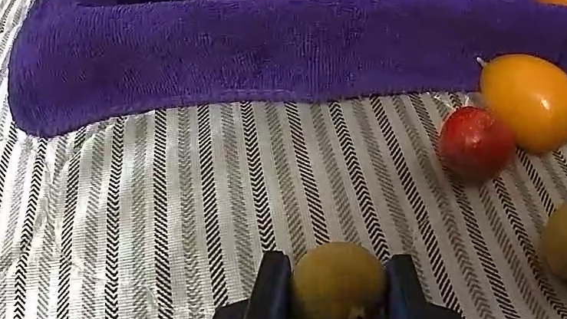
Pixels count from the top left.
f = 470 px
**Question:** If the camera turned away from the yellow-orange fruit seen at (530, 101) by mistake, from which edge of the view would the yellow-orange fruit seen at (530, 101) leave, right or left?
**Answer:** right

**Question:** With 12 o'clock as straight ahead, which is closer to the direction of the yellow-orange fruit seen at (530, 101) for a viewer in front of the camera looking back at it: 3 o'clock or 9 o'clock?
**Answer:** 9 o'clock

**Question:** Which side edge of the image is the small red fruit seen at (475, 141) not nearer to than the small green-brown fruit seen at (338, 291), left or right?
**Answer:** left

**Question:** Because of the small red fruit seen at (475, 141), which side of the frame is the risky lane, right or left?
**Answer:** right

